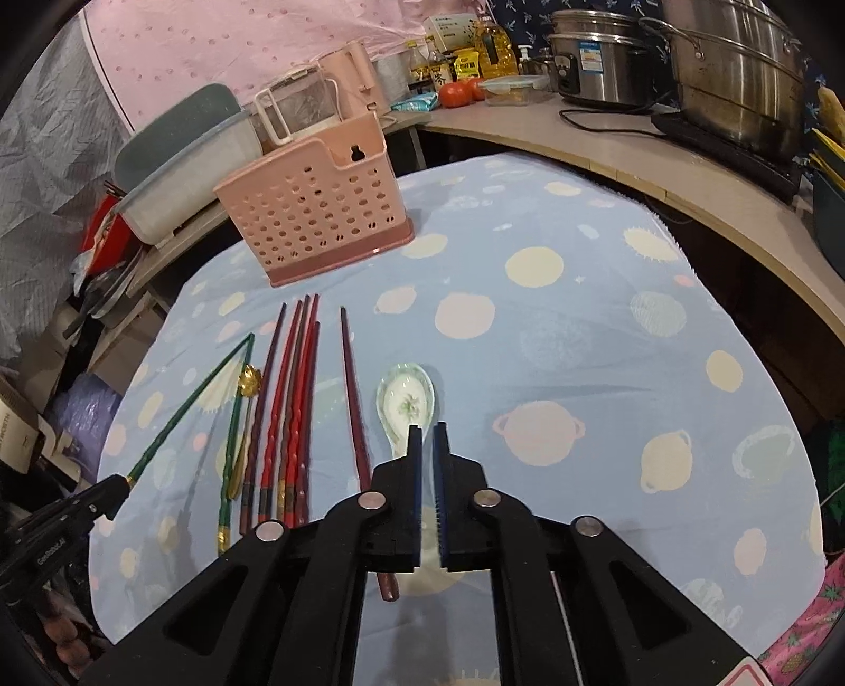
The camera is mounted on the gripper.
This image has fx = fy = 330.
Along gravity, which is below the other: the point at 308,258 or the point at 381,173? the point at 308,258
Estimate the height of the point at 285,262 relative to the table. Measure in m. 0.026 metres
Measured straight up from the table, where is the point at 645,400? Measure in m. 0.000 metres
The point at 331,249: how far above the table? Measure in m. 0.022 metres
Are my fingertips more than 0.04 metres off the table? yes
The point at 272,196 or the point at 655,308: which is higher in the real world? the point at 272,196
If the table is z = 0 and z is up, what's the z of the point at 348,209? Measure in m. 0.058 metres
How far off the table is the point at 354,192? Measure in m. 0.073 metres
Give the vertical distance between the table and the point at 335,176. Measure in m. 0.099 metres
